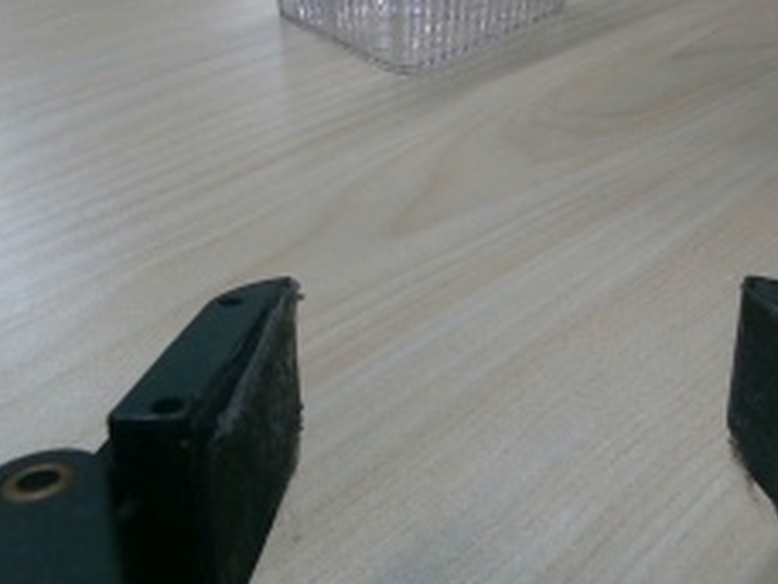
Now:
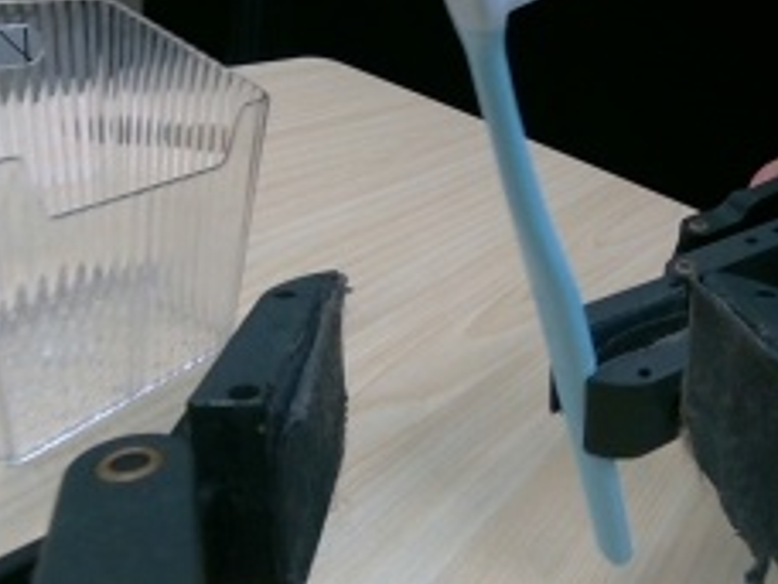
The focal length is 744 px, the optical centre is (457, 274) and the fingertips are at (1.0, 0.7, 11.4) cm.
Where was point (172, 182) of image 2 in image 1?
out of view
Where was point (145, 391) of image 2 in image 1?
[496, 45]
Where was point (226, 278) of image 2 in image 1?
out of view
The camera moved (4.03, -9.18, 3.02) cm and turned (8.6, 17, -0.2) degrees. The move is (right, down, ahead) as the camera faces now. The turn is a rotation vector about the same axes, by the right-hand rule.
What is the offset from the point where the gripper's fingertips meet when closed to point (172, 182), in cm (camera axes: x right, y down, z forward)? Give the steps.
Same point in image 1: out of view, so can't triangulate
Depth ≈ 22.8 cm
Right of the camera = (x - centre x) · depth / focal length = (172 - 457) · 22.8 / 744 = -8.7 cm
Down from the camera = (y - centre y) · depth / focal length = (182 - 274) · 22.8 / 744 = -2.8 cm
From the fingertips = (right, down, depth) - fingertips = (-8.7, -2.8, 22.8) - (1.0, 0.7, 11.4) = (-9.7, -3.5, 11.4) cm
Between the fingers? no
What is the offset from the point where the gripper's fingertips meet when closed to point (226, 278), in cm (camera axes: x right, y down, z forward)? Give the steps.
Same point in image 1: out of view, so can't triangulate
Depth ≈ 27.6 cm
Right of the camera = (x - centre x) · depth / focal length = (226 - 457) · 27.6 / 744 = -8.6 cm
Down from the camera = (y - centre y) · depth / focal length = (278 - 274) · 27.6 / 744 = 0.1 cm
From the fingertips = (right, down, depth) - fingertips = (-8.6, 0.1, 27.6) - (1.0, 0.7, 11.4) = (-9.6, -0.6, 16.2) cm
Between the fingers? no
